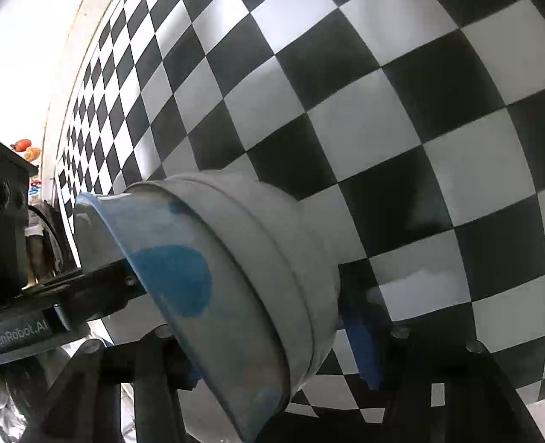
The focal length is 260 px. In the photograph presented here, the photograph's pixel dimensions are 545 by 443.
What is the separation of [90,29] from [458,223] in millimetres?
511

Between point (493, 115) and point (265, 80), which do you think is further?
point (265, 80)

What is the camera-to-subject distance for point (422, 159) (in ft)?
0.316

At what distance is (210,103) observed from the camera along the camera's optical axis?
0.516 feet

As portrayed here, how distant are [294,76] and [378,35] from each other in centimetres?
4.9

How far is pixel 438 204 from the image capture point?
0.317 ft

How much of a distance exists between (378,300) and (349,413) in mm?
113

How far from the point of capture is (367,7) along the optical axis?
8.7 cm

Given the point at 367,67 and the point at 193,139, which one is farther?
the point at 193,139

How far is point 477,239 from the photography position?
0.089 m

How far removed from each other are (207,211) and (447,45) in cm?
11.7

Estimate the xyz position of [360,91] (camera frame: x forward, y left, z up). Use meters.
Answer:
(0.104, -0.040, 0.059)

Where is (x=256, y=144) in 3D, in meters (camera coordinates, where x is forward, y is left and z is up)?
(0.144, 0.009, 0.044)

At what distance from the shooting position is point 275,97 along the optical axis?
0.129 metres

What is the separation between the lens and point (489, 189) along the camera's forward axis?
0.081m

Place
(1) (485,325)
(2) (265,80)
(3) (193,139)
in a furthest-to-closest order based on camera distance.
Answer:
(3) (193,139) → (2) (265,80) → (1) (485,325)

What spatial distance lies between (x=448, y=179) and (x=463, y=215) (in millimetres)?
17

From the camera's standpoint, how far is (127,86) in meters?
0.219

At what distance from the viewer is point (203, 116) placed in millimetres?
164

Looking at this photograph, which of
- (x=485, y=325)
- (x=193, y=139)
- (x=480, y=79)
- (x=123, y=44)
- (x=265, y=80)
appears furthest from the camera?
(x=123, y=44)

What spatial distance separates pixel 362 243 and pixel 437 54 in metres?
0.096

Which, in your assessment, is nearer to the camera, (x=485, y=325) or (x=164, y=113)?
(x=485, y=325)

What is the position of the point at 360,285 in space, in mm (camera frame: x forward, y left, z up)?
(128, -46, -34)
